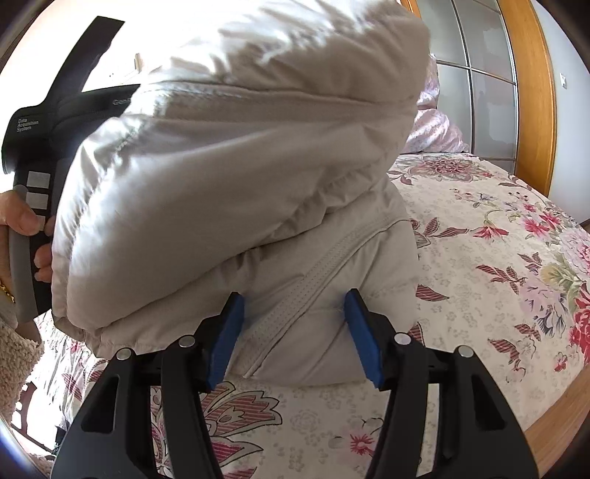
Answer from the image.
Input: depth of the spot at (192,228)
Answer in a sentence.
Output: From the lens, the spot at (192,228) is about 89 millimeters away.
Input: I wonder if the spot at (365,263) is further away from the camera than the spot at (370,341). Yes or no?
Output: yes
Input: Looking at this photo, what's the depth of the spot at (324,215)? Answer in a sentence.
Output: The camera sees the spot at (324,215) at a depth of 120 millimeters.
Input: Please report the distance between the lens and the spot at (335,257). Answer in a sentence.
Output: The range from the camera to the spot at (335,257) is 115 millimeters.
